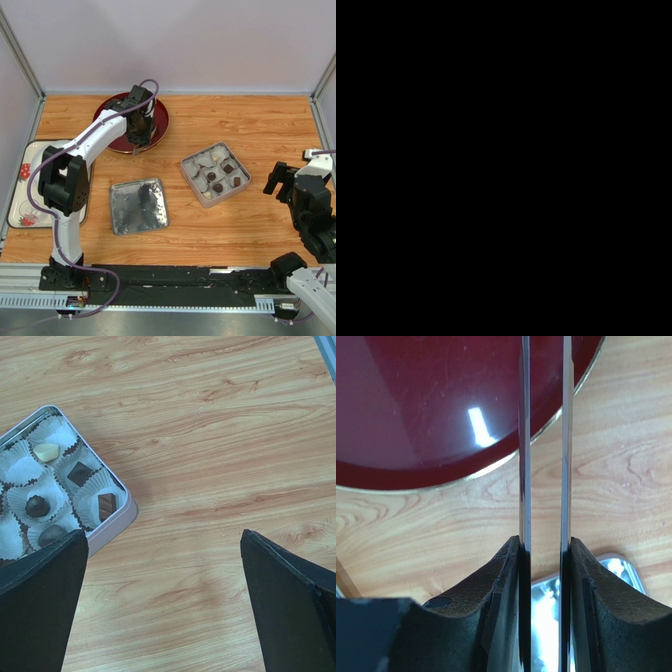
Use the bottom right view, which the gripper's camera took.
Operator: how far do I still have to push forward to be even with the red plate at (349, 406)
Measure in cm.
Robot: approximately 10.4 cm
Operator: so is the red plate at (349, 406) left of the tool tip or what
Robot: yep
